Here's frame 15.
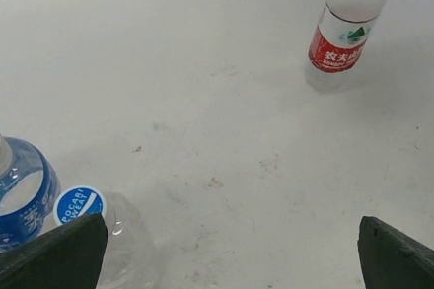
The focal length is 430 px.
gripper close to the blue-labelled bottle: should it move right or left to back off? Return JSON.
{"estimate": "right"}

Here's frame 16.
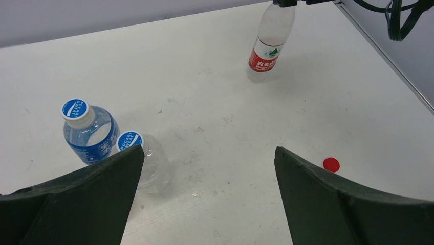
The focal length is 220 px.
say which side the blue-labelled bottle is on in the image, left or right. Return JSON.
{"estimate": "left"}

